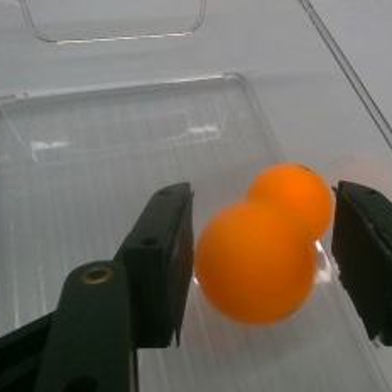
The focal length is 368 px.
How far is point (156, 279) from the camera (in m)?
0.073
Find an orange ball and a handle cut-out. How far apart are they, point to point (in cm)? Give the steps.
Orange ball: pixel (254, 261), depth: about 8.5 cm
Handle cut-out: pixel (110, 16), depth: about 25.1 cm
Gap in the image plane: about 16.1 cm
Depth gap = 25.1 - 8.5 = 16.6 cm
Total distance = sqrt(gap in the image plane^2 + depth gap^2) = sqrt(16.1^2 + 16.6^2) = 23.1 cm
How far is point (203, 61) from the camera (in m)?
0.245
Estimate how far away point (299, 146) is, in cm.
22.5
